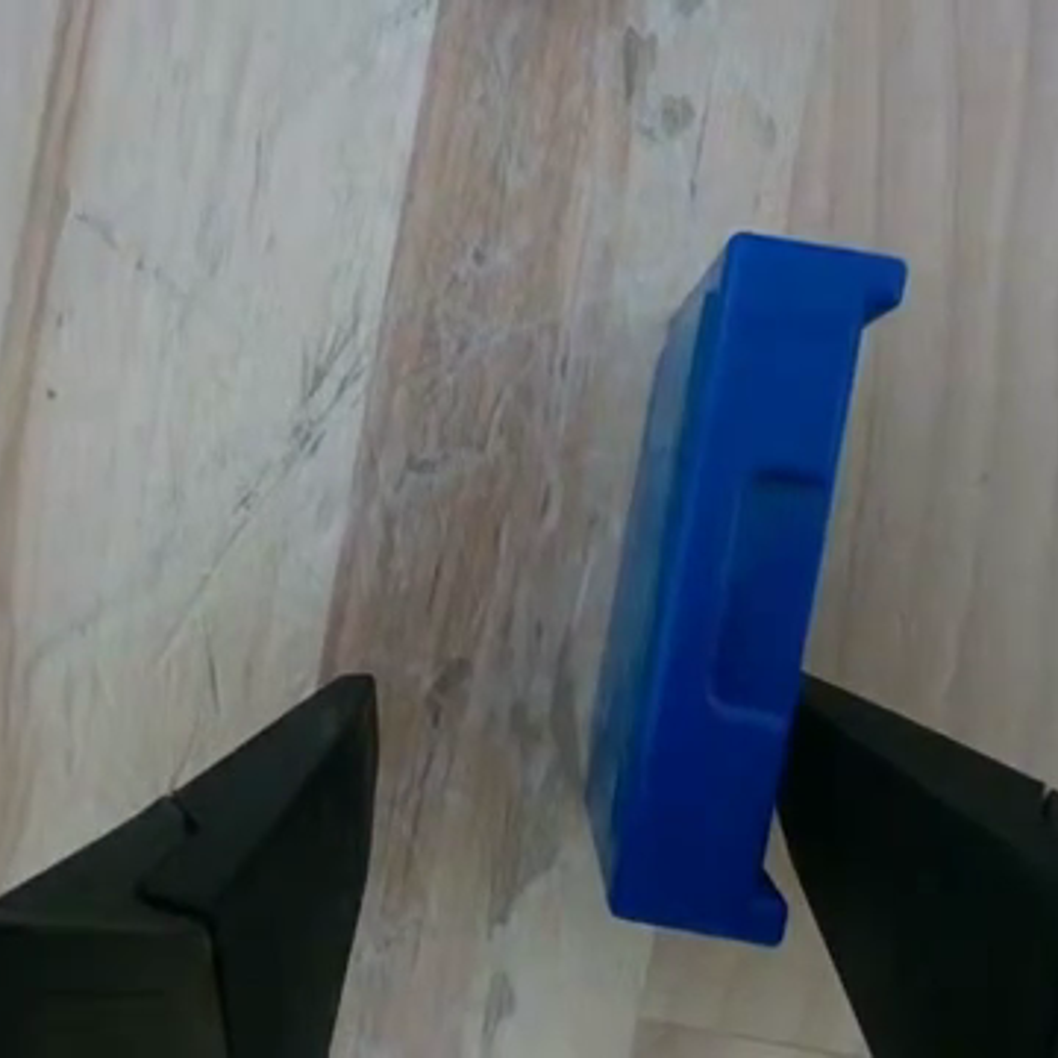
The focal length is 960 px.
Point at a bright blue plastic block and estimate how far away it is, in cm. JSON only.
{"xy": [736, 589], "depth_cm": 8.9}
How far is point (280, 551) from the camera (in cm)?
12.5
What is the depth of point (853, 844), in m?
0.085
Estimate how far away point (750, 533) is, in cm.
8.8
